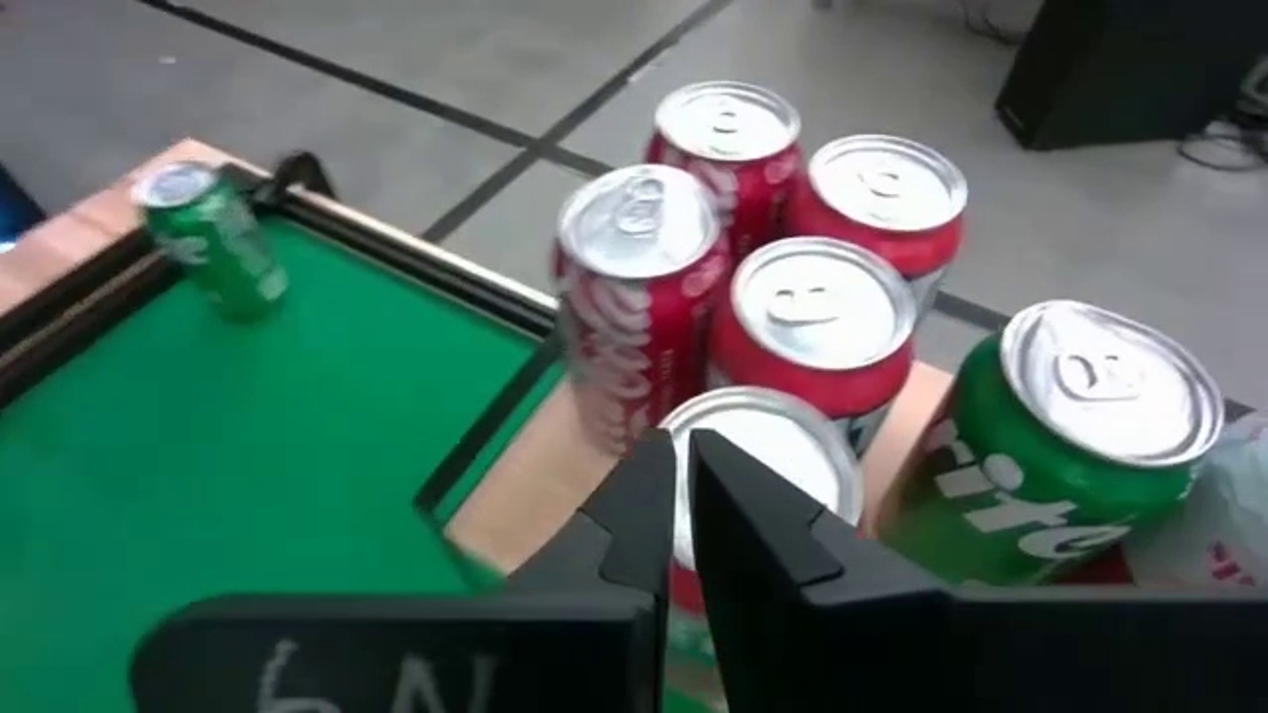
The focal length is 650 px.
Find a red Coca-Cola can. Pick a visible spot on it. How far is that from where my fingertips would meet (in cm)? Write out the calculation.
Where the fingertips would meet: pixel (692, 459), depth: about 10.9 cm
Red Coca-Cola can: pixel (728, 125), depth: about 25.1 cm
Ahead = object depth - fingertip depth = 25.1 - 10.9 = 14.2 cm
Right of the fingertips: about 2.8 cm
Down from the fingertips: about -10.6 cm
Straight-line distance = sqrt(ahead^2 + right^2 + down^2) = sqrt(14.2^2 + 2.8^2 + (-10.6)^2) = 17.9 cm
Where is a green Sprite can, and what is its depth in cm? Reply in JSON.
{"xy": [1076, 426], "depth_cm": 16.8}
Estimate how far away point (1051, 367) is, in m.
0.177
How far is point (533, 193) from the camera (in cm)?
191.2
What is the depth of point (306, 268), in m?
0.584
